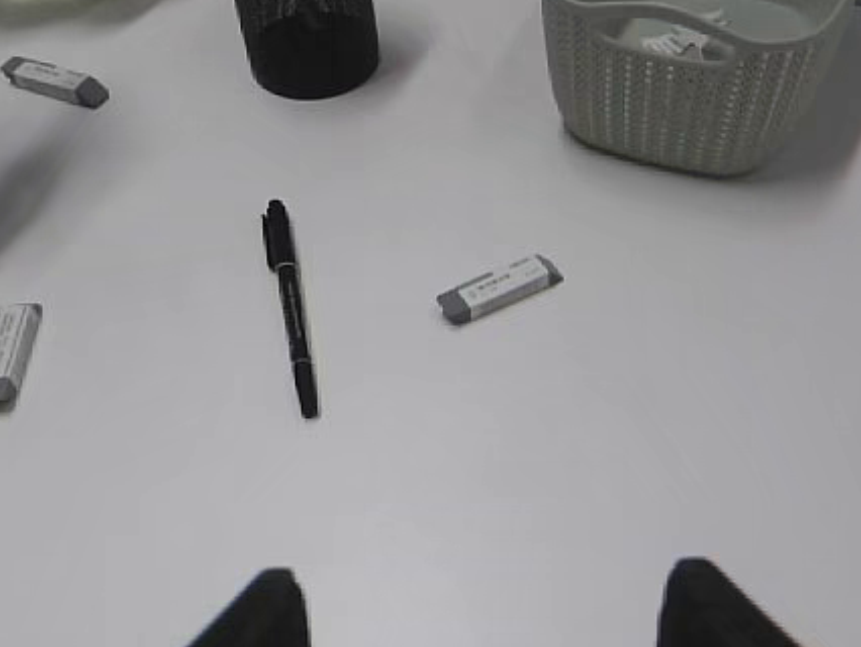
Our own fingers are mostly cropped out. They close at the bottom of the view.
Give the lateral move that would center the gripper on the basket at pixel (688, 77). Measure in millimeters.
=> Right: 104 mm.
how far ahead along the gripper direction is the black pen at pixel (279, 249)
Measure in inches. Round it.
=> 15 in.
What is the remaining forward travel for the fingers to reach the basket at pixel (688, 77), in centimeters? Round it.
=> 40 cm.
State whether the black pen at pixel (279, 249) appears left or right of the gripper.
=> Left.
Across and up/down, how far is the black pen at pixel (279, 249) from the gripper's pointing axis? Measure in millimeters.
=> Left: 95 mm and down: 47 mm.
